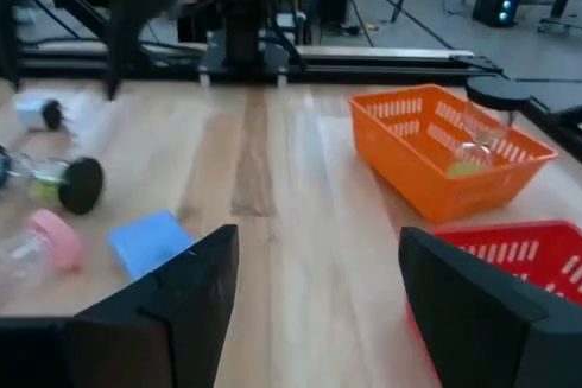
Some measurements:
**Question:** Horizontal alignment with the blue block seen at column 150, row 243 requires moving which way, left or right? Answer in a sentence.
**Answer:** Relative to my fingers, the blue block seen at column 150, row 243 is on my left.

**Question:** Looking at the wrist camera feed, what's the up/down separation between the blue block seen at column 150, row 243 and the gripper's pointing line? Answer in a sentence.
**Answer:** In the gripper's frame, the blue block seen at column 150, row 243 sits relative to its pointing line, up or down, at 74 mm down.

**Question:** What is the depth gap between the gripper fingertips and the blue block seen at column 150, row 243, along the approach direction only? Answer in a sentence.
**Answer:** Moving straight along its axis, the tool tip reaches the level of the blue block seen at column 150, row 243 after 123 mm.

